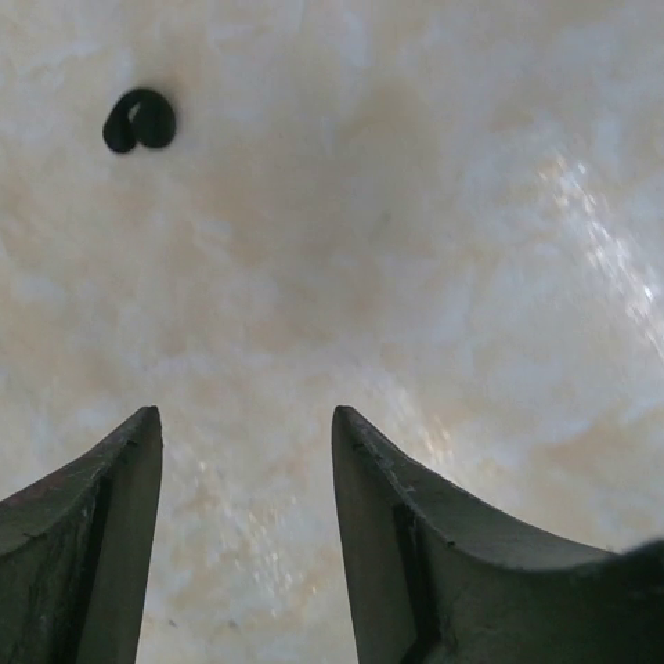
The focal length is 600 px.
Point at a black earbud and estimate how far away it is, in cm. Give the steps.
Position in the image: (143, 121)
Edges: (139, 89), (139, 143)
Size in pixels = 143 - 89 = 54 px
Physical size ≈ 1.9 cm
Distance from the camera = focal length × physical size / size in pixels = 600 × 1.9 / 54 = 21.1 cm
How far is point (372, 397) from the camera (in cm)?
21.6
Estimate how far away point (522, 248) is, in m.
0.190
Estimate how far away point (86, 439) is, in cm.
25.6
